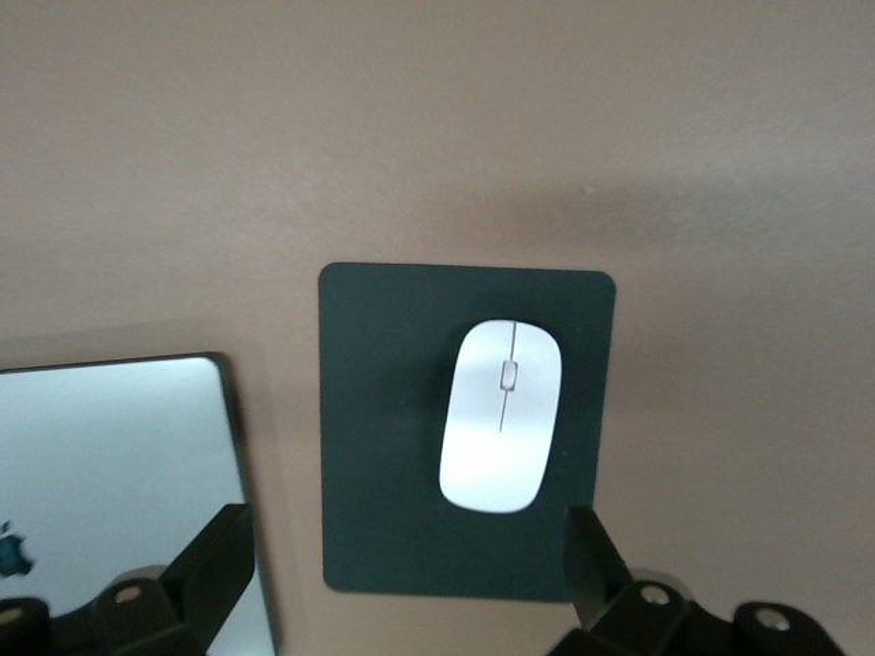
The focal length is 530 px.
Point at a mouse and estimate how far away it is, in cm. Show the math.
Position in the image: (502, 409)
Edges: (485, 511), (517, 321)
Apparent size = sqrt((517 - 485)**2 + (511 - 321)**2) = 193 px
True size ~ 11.2 cm
Distance = focal length * true size / apparent size = 530 * 11.2 / 193 = 30.8 cm
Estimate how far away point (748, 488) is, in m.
0.316
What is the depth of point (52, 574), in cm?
32.6
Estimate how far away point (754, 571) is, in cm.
32.8
